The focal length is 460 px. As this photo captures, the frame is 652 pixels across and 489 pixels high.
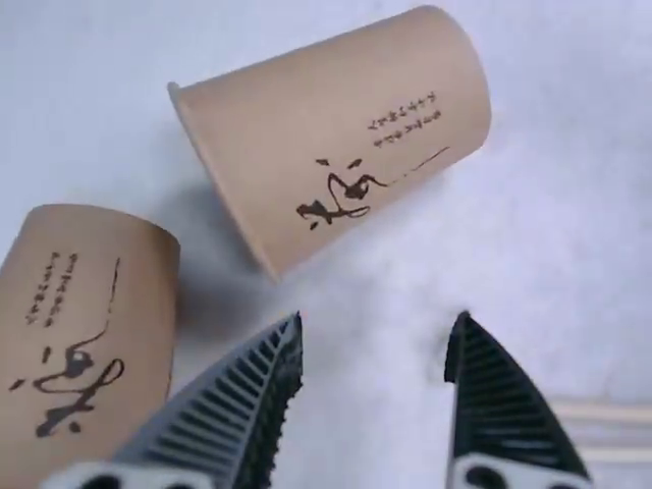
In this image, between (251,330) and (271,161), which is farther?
(251,330)

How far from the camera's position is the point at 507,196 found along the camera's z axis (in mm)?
168

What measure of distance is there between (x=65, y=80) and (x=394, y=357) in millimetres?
211

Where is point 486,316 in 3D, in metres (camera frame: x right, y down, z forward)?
(0.056, 0.024, 0.160)

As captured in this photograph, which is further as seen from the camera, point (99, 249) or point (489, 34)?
point (489, 34)

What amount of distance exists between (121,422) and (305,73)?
0.344 feet

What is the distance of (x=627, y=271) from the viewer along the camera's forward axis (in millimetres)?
153

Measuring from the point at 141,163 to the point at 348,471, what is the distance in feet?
0.513

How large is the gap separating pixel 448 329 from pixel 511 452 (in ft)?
0.270

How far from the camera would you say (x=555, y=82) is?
0.173 m

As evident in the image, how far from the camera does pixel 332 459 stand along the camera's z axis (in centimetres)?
16.1

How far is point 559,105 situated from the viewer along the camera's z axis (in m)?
0.171

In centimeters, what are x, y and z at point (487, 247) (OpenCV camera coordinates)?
(5.8, 0.0, 16.5)

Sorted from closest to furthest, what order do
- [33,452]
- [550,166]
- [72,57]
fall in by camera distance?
[33,452] < [550,166] < [72,57]

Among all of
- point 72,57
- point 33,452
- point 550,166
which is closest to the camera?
point 33,452

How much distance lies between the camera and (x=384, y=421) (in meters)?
0.160

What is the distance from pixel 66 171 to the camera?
0.220 meters

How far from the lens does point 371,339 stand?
0.167 meters

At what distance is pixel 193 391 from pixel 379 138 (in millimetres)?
81

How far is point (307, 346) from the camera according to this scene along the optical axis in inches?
6.81

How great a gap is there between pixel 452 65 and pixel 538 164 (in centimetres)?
5.8

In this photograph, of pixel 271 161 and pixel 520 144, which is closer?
pixel 271 161

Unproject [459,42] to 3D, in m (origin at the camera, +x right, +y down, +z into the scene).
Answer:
(0.039, -0.059, 0.133)
